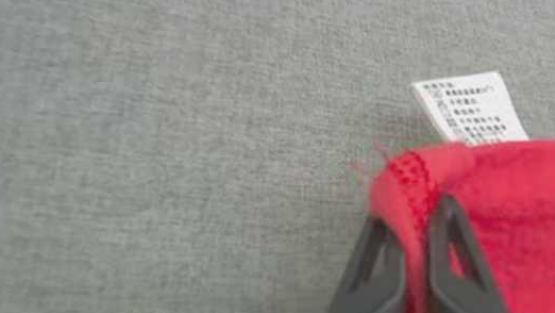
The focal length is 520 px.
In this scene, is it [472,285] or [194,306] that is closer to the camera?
[472,285]

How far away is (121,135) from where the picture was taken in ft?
0.457

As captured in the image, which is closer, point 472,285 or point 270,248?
point 472,285

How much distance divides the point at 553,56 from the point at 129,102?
0.478ft

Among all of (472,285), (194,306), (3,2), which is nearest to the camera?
(472,285)

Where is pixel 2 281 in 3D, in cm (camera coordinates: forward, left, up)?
(11.9, 5.3, -2.5)

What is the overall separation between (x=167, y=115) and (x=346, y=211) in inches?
2.00

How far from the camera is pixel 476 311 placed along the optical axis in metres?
0.069

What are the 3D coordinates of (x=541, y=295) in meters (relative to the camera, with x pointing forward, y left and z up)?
(0.125, -0.069, -0.037)

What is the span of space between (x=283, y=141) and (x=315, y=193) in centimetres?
1.7

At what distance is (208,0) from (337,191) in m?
0.072

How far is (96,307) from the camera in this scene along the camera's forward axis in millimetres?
118

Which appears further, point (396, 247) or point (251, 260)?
point (251, 260)

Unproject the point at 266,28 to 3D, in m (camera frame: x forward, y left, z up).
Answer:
(0.166, 0.003, 0.039)

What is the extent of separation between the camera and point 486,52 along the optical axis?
17.5 centimetres

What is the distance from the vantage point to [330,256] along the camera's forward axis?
12.8cm

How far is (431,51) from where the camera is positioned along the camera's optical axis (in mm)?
170

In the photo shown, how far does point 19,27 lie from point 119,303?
0.258ft

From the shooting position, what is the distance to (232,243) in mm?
128

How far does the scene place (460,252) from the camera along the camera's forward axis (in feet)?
0.276

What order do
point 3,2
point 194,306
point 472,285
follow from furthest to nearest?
point 3,2 > point 194,306 > point 472,285

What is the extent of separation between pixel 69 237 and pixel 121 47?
0.054m

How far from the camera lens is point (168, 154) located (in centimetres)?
13.8
